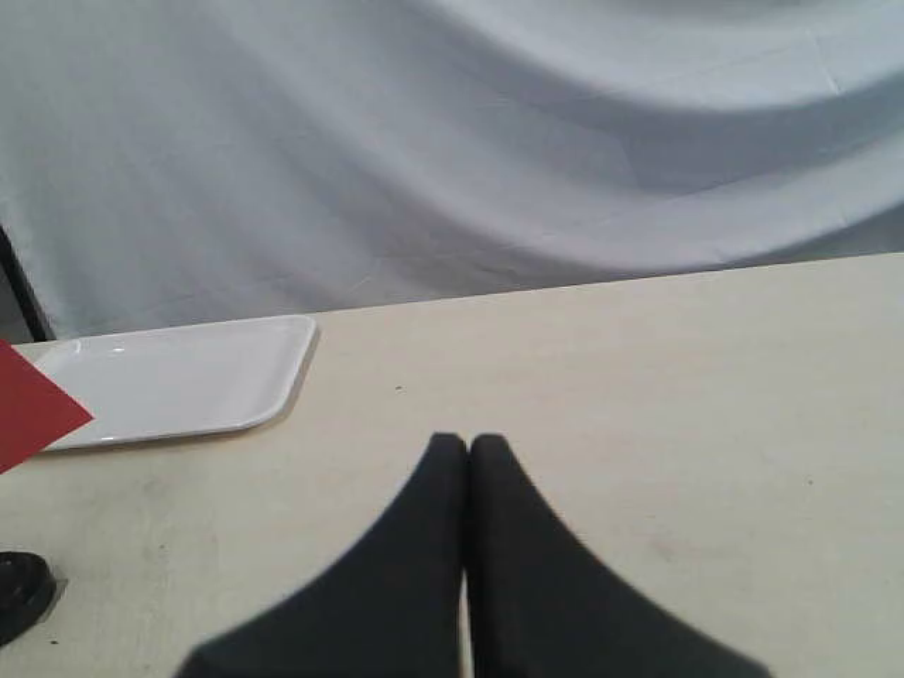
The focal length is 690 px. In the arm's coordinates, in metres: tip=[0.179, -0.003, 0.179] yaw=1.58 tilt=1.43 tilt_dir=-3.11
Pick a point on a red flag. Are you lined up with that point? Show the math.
Red flag: at (28, 407)
Spot straight below the gripper: below the picture
Error right in the picture ≈ -0.230 m
Error up in the picture ≈ 0.206 m
Picture right, in the arm's axes = (cos(yaw), sin(yaw)) = (cos(1.58), sin(1.58)) = (-0.009, 1.000)
Picture up, in the arm's axes = (-sin(yaw), cos(yaw)) = (-1.000, -0.009)
Move = error right × picture right + error up × picture up = -0.230 × (-0.009, 1.000) + 0.206 × (-1.000, -0.009) = (-0.204, -0.232) m
Goal = tip + move = (0.179, -0.003) + (-0.204, -0.232) = (-0.025, -0.235) m
Length of the move = √((-0.204)² + (-0.232)²) = 0.309 m
Lined up (within 0.02 m)? 0.309 ≥ 0.02, so no
